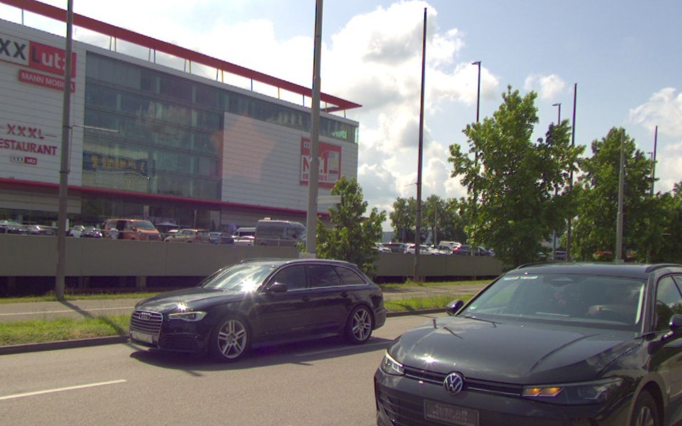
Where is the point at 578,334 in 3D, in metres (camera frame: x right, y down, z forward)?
(1.68, 0.86, 4.73)

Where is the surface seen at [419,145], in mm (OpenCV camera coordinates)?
(3145, -2663, 26720)

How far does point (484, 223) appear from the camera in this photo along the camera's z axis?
36969 millimetres

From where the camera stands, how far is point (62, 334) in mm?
9389

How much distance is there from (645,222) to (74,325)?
153 feet

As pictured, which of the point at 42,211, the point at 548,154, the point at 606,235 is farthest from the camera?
the point at 42,211

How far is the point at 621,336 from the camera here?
4.46m

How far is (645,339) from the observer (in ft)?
14.8

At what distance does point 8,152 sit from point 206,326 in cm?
7033

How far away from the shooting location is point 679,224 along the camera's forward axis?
5749 cm

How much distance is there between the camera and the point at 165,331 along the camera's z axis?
27.0ft

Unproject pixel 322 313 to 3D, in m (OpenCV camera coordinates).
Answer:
(-0.31, 1.56, 9.86)

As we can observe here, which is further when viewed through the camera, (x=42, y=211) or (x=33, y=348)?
(x=42, y=211)

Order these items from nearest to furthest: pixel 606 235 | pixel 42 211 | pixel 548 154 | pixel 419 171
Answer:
pixel 419 171 → pixel 548 154 → pixel 606 235 → pixel 42 211

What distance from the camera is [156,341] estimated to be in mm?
8335

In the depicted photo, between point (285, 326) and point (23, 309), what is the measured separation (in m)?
6.46

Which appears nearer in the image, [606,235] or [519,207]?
[519,207]

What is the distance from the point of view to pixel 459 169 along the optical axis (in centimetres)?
3596

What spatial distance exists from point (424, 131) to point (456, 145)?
9.76 meters

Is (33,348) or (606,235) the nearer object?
(33,348)

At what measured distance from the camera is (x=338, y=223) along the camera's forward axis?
24.8 m

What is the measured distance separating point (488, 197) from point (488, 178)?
1.16 metres

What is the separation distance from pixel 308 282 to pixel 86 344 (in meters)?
3.78
